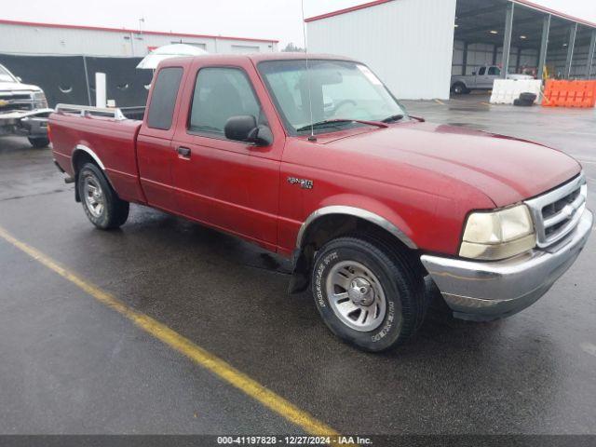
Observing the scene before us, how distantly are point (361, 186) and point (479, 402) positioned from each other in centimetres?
141

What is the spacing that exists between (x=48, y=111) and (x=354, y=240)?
11024mm

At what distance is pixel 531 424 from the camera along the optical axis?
2457 millimetres

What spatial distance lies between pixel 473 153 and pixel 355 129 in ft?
3.02

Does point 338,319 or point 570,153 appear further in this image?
point 570,153

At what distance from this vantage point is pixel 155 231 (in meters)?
5.59

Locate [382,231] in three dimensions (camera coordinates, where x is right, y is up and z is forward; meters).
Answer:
(0.53, -0.05, 2.93)

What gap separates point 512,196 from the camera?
2.52 metres

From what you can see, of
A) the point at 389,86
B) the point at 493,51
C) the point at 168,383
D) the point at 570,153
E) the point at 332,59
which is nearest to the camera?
the point at 168,383

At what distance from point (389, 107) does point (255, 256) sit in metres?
1.98

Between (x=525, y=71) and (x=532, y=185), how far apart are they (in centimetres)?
4326

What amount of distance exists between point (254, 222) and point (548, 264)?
6.65ft

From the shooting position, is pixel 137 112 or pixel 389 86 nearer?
pixel 137 112

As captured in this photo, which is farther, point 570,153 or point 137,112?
point 570,153

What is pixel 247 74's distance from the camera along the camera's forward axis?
3.60 metres

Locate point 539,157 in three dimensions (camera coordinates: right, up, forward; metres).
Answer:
(1.60, 0.43, 3.07)

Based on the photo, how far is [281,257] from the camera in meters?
4.79

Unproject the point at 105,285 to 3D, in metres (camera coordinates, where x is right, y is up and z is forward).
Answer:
(-1.71, -0.55, 4.12)

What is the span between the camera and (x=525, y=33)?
42.4m

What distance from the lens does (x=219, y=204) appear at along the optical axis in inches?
152

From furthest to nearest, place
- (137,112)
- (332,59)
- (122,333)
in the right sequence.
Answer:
(137,112) > (332,59) > (122,333)

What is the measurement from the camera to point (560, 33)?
1690 inches

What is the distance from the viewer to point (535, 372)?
9.45 feet
